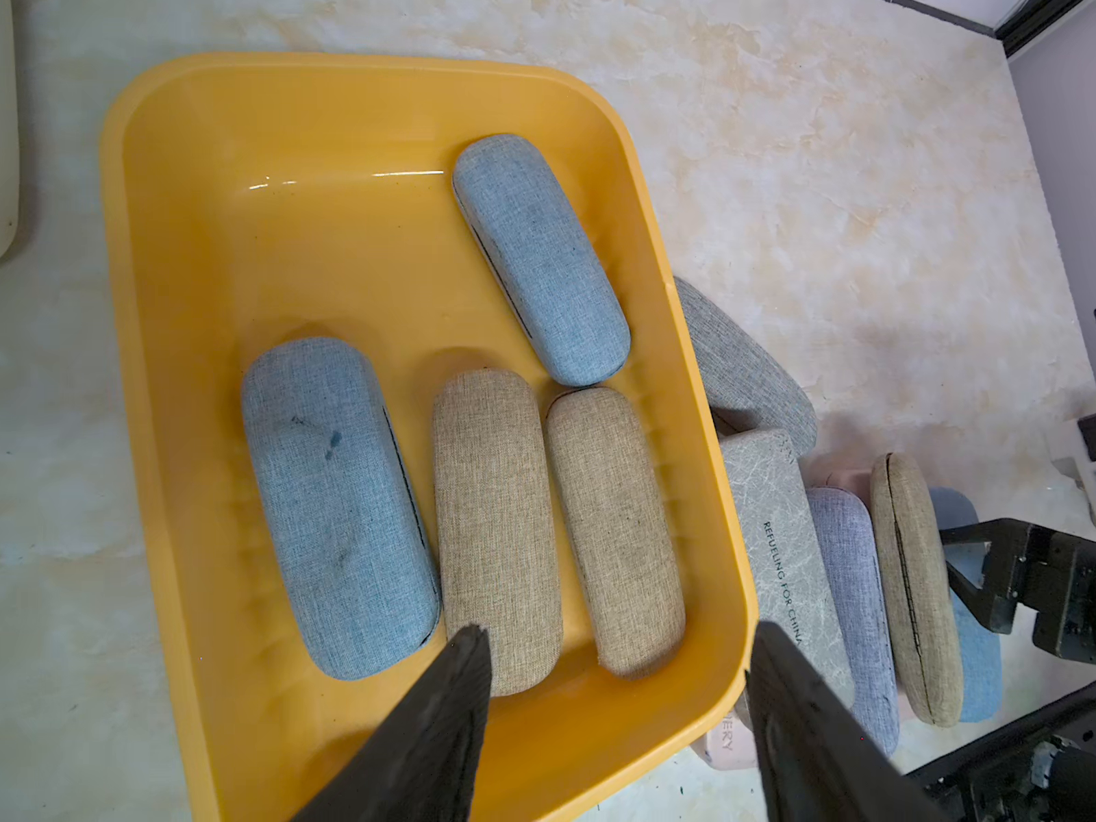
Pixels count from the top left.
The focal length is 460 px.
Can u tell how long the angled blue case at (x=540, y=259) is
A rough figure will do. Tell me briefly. I'd say 16 cm.
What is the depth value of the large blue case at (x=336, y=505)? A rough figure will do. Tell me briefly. Maybe 22 cm.
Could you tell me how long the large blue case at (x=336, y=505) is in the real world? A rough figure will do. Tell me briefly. 16 cm or so.
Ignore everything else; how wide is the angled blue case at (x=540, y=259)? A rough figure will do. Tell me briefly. Somewhere near 6 cm.
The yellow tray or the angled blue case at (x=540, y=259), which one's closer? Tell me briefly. The yellow tray, I think.
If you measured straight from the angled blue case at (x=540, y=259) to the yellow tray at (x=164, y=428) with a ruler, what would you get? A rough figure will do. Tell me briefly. roughly 19 cm
